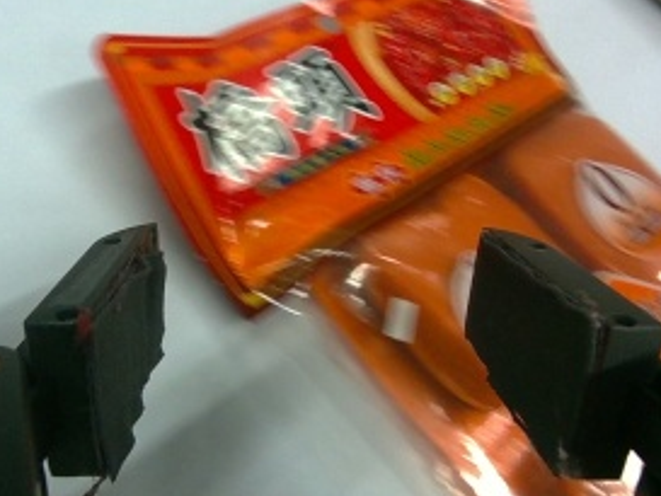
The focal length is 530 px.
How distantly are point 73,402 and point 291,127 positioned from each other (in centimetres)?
11.3

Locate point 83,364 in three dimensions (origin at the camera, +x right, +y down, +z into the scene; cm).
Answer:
(-3.1, 1.5, 6.3)

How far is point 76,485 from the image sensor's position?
107 millimetres

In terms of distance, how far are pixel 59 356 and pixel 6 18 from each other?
0.15 metres

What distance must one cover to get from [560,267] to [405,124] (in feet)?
0.33

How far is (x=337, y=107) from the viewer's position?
171 mm

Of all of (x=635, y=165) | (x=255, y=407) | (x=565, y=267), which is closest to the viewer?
(x=565, y=267)

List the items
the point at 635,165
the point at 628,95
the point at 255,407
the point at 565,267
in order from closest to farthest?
the point at 565,267, the point at 255,407, the point at 635,165, the point at 628,95

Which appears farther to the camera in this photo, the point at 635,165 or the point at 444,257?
the point at 635,165

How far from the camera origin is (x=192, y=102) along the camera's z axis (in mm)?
146

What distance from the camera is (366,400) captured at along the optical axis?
14.3 centimetres

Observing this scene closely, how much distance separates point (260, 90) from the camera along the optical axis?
0.530 ft

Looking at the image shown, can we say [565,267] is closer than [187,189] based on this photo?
Yes

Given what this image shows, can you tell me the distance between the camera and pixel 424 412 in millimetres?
140

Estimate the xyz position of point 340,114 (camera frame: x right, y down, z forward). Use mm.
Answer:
(2, -43, 170)

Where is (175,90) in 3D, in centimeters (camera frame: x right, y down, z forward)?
(-4.4, -4.4, 14.4)

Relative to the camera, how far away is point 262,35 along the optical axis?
0.567ft

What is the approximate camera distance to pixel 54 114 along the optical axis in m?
0.15

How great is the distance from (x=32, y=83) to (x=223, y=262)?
87mm

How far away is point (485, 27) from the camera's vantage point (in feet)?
0.70

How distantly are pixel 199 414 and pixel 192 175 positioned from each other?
0.06 meters

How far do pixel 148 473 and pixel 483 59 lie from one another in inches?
7.12
